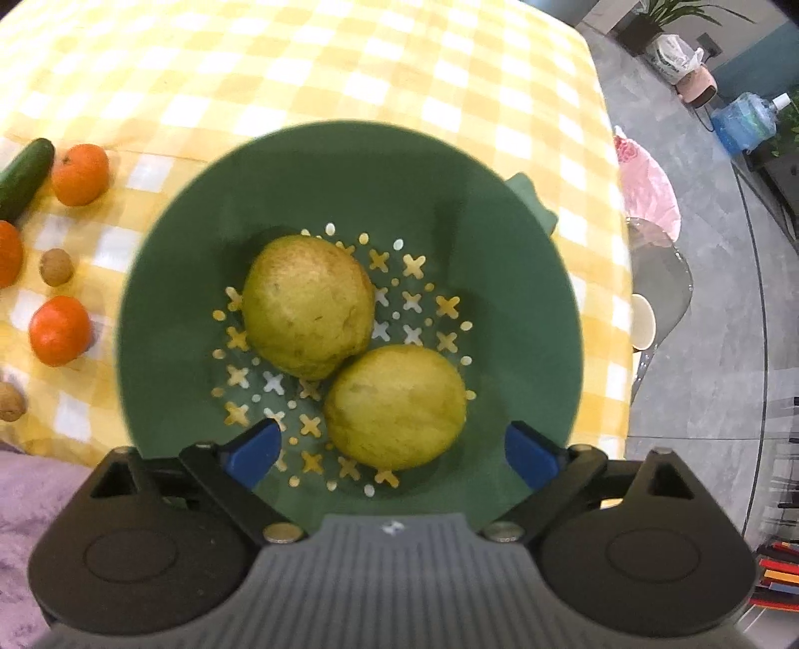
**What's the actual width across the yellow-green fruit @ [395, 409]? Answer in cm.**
6.5

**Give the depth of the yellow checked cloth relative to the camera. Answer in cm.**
20.3

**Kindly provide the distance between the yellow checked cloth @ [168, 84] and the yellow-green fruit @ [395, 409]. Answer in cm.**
29.0

